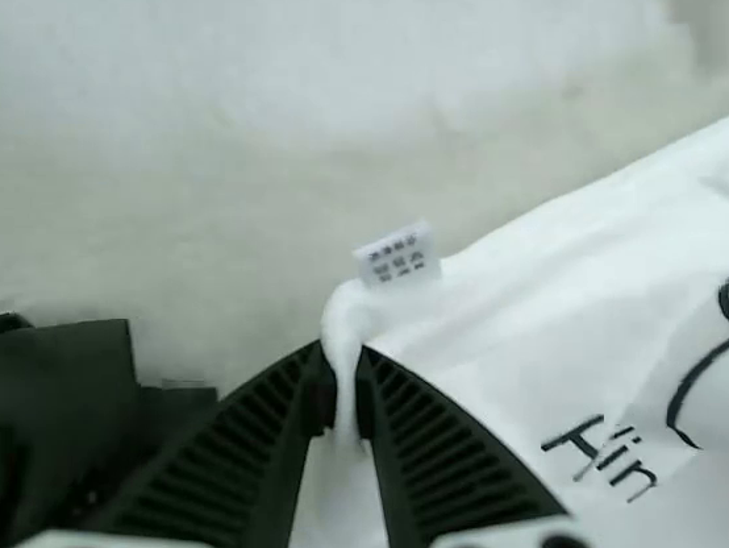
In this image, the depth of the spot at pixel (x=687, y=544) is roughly 0.225 m.
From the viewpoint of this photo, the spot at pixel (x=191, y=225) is 0.179 m away.
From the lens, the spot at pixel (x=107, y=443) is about 0.185 m away.
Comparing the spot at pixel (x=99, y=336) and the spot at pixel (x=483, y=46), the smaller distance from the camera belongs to the spot at pixel (x=483, y=46).
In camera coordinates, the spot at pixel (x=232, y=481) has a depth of 0.091 m.
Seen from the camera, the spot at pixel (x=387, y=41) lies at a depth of 0.156 m.
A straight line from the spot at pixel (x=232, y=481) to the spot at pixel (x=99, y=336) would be 0.108 m long.
